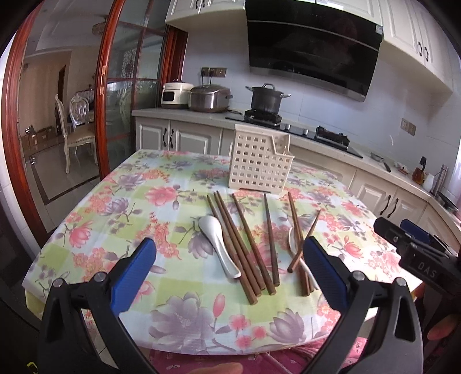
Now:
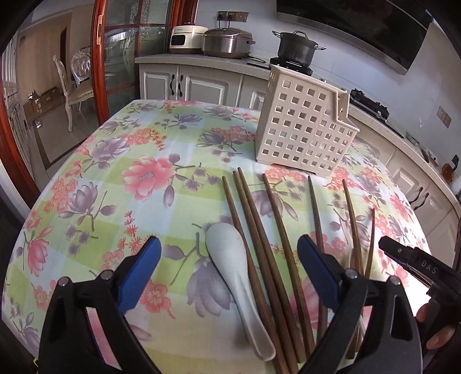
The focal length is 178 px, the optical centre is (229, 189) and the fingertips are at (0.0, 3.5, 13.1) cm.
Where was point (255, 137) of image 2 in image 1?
[229, 173]
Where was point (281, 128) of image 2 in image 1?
[241, 164]
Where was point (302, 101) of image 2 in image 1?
[251, 146]
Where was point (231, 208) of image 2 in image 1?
[212, 209]
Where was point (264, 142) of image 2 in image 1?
[232, 174]
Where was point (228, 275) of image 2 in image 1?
[211, 236]
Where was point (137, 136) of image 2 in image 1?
[148, 174]
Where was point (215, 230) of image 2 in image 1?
[204, 219]
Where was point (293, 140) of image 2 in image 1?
[250, 171]
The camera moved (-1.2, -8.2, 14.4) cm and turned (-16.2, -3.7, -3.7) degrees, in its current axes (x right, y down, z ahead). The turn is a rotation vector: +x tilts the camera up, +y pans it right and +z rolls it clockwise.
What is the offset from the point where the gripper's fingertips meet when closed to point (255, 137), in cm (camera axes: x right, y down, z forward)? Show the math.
In image 1: (229, 173)
Lens distortion: too large to triangulate
Depth ≈ 30.5 cm
Right of the camera ≈ 4.7 cm
Down from the camera ≈ -9.4 cm
From the fingertips = (right, down, depth) - fingertips = (4.7, -9.4, 30.5) - (0.0, 3.5, 13.1) = (4.7, -12.9, 17.4) cm
Between the fingers? no
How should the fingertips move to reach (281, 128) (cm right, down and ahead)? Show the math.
In image 1: (241, 164)
Lens distortion: too large to triangulate
Depth ≈ 23.1 cm
Right of the camera ≈ 7.2 cm
Down from the camera ≈ -8.5 cm
From the fingertips = (right, down, depth) - fingertips = (7.2, -8.5, 23.1) - (0.0, 3.5, 13.1) = (7.2, -12.0, 10.0) cm
Between the fingers? no
